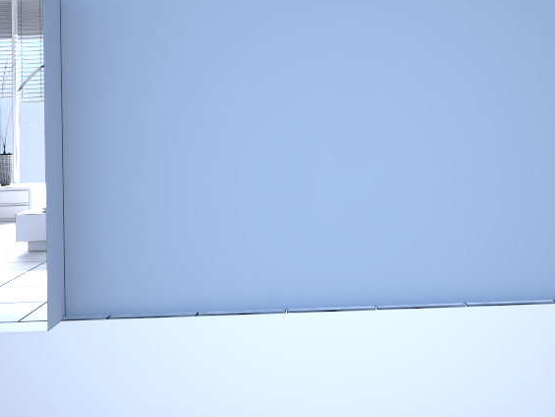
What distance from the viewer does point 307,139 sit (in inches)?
237

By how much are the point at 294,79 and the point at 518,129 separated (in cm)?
159

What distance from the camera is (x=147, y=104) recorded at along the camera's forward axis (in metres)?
6.08

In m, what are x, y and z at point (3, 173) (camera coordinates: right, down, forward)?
(-3.71, -0.48, 12.13)

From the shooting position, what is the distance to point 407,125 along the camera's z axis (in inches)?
235

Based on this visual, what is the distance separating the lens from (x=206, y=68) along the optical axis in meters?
6.02

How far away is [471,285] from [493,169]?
806mm

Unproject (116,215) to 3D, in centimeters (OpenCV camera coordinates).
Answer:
(-110, 4, 617)

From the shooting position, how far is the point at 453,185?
19.7 feet

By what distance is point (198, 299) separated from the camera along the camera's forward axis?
6205mm

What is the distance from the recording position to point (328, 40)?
594 cm

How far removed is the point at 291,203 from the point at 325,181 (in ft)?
0.92

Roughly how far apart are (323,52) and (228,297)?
1.80 meters

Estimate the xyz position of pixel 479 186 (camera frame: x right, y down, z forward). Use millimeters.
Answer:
(1391, -141, 5991)

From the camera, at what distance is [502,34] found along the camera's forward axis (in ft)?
19.2

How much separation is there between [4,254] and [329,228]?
4374 millimetres

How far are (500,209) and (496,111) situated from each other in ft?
2.20

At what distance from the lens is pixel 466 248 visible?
6047 millimetres
